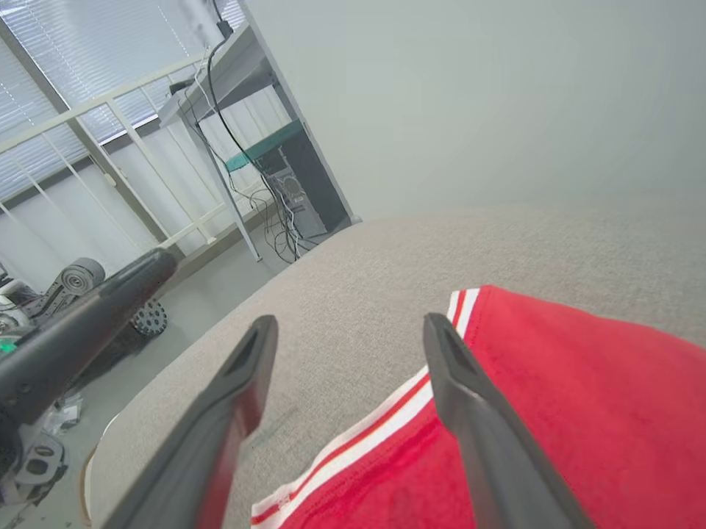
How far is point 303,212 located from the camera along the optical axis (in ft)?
4.994

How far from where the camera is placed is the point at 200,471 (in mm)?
59

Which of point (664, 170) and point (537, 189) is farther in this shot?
point (537, 189)

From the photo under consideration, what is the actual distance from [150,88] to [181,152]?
1.174 ft

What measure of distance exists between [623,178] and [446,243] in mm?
329

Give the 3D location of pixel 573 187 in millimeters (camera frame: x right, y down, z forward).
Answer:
(345, -120, 580)

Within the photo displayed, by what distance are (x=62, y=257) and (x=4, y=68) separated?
0.940 meters

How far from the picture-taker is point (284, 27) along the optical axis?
80.3cm

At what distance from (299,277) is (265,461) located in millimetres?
315

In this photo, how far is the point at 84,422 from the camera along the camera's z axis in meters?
1.155

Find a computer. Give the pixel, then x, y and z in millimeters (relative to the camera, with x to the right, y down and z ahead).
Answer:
(287,184), at (-261, -316, 1464)

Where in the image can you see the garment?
[612, 397]

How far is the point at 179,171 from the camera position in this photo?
7.063 feet

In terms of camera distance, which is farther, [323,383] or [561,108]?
[561,108]

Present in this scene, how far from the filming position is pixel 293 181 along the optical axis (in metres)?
1.448

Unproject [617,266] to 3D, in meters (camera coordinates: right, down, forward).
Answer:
(0.171, 0.001, 0.235)

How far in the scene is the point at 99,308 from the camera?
0.143 metres

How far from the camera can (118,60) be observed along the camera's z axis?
1955 mm

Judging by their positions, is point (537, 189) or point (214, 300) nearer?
point (537, 189)
